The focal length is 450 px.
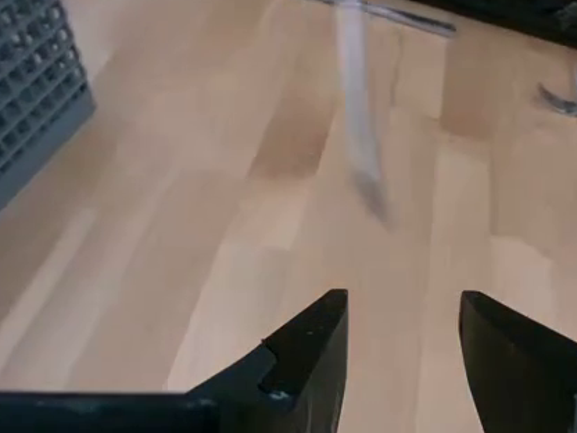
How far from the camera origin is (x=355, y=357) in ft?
0.86

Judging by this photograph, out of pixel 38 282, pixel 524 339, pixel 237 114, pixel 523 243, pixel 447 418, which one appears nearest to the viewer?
pixel 524 339

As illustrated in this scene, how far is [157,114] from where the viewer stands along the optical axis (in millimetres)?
364

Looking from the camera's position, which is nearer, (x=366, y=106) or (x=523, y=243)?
(x=523, y=243)

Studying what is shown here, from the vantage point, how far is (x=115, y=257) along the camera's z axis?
0.956 ft

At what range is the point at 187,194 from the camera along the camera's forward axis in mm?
323

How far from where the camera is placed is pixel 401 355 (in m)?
0.27

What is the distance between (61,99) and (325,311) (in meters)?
0.29

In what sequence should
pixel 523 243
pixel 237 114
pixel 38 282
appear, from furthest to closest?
pixel 237 114
pixel 523 243
pixel 38 282

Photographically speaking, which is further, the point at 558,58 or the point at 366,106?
the point at 558,58

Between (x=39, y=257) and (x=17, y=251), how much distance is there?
0.01 metres

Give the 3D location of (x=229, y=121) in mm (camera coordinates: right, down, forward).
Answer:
(-45, -74, 366)

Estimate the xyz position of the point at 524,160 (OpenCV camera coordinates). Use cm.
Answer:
(20.8, -5.0, 37.2)

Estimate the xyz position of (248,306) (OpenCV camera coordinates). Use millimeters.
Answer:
(-23, 55, 278)

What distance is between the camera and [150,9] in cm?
44.0

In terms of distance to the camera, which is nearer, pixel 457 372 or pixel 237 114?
pixel 457 372

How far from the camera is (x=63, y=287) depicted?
0.910 feet

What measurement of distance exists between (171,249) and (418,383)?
6.87 inches

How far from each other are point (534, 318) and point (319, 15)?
35.3 centimetres

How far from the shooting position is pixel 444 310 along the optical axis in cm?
28.4

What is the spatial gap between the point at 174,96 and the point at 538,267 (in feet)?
1.02

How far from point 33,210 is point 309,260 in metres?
0.18

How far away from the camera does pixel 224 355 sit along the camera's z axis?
260 millimetres
